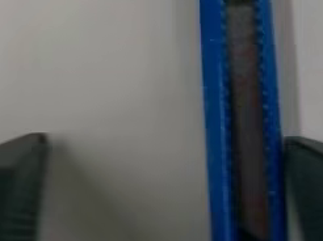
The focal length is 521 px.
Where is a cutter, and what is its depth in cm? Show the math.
Pixel: (242, 80)
Endpoints: (202, 72), (276, 68)
Span in the image = sqrt((276 - 202)^2 + (72 - 68)^2) = 74 px
True span: about 1.4 cm
Distance = focal length * true span / span in the image = 521 * 1.4 / 74 = 9.9 cm
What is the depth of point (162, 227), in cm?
9.9
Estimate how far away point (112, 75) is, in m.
0.103
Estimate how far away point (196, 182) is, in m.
0.100
